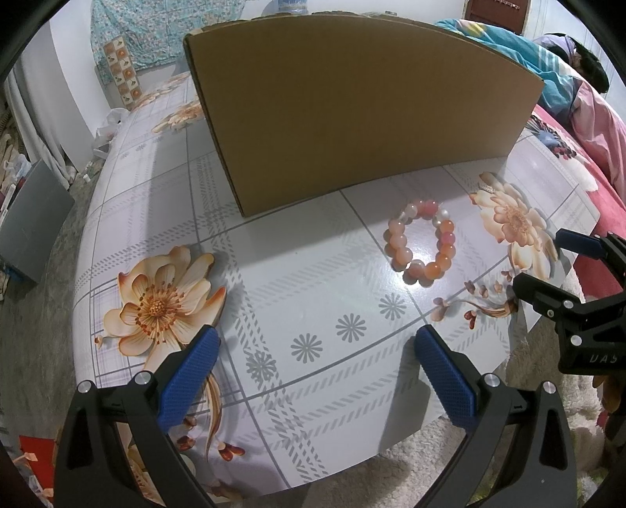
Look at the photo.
Q1. Give me the range from the camera to the table at (274, 274). I need it in m.
A1. 0.133

Q2. Which is at a greater distance from the camera, the surface at (431, 347) or the surface at (263, 288)?
A2. surface at (263, 288)

Q3. Depth estimate for the cardboard box at (364, 113), please. I need it in m.
A3. 0.109

